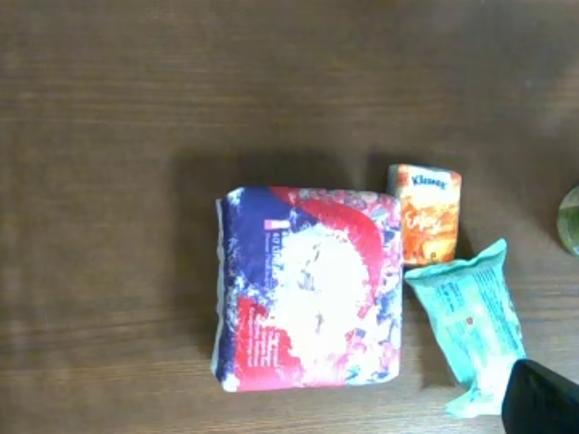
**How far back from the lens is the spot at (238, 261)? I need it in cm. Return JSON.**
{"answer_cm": 34.1}

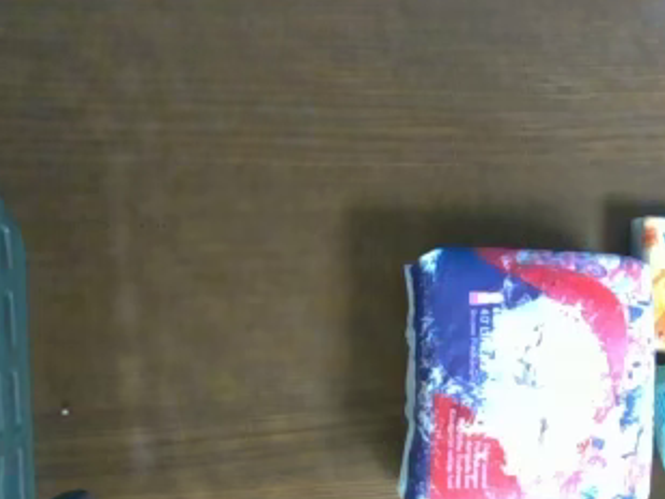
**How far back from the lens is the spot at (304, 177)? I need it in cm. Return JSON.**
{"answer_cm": 40.5}

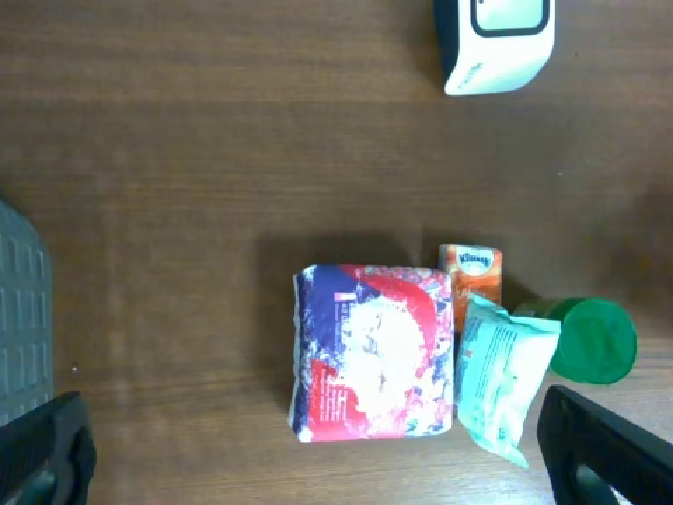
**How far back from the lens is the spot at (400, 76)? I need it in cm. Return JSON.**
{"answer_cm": 44.5}

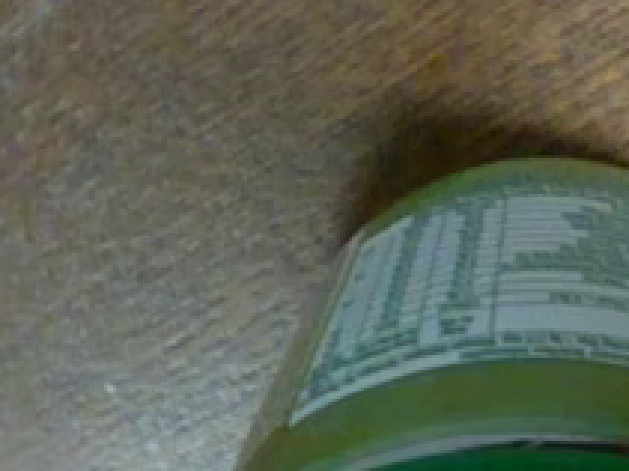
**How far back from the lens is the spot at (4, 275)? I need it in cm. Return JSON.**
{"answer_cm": 14.9}

